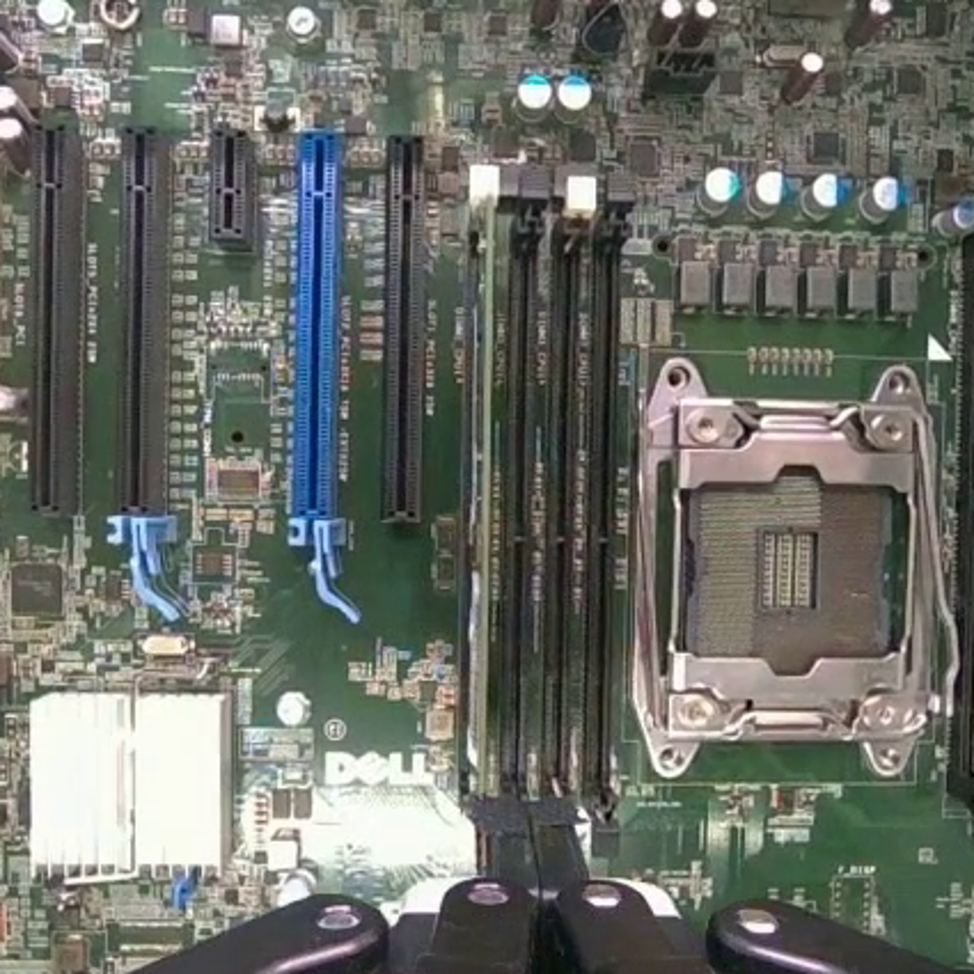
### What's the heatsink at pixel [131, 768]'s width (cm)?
4.5

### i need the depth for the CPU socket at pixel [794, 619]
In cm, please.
22.3

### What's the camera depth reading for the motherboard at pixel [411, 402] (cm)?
21.5

